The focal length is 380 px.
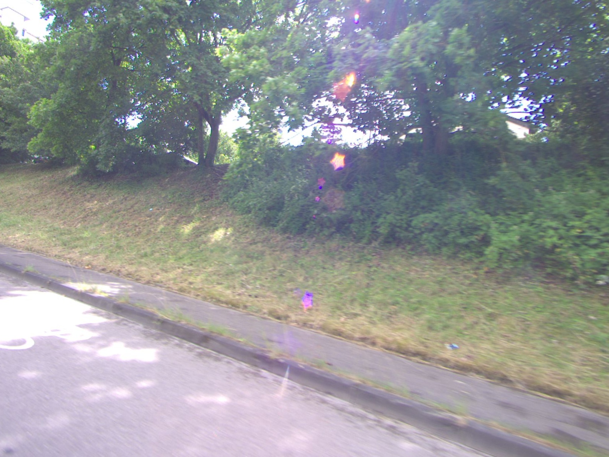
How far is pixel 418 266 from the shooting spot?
24.6 ft

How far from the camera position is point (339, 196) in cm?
952

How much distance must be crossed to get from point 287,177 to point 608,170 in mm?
8589

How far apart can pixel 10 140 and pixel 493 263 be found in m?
28.1

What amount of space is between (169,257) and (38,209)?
1036cm

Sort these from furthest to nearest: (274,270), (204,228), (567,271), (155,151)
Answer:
(155,151), (204,228), (274,270), (567,271)

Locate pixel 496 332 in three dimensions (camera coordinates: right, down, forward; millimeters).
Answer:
(2810, 1462, 5424)

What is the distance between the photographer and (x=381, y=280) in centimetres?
712

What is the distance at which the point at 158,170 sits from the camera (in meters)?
18.0

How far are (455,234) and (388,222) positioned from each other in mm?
1413

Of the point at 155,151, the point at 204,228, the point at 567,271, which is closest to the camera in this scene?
the point at 567,271

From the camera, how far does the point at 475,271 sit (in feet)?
23.2

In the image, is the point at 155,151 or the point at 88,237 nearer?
the point at 88,237

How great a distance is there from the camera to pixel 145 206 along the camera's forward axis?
13917 mm

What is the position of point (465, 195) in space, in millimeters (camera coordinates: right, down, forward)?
(3725, -724, 8667)

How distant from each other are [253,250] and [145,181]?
1031 centimetres

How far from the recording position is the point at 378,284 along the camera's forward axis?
6.91 m

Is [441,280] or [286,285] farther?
[286,285]

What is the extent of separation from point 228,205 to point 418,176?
20.9ft

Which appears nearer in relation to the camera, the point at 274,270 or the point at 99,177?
the point at 274,270

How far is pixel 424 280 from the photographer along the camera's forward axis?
22.7 ft

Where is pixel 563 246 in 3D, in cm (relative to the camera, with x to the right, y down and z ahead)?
(497, 33, 714)

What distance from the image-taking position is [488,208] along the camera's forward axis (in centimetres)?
786
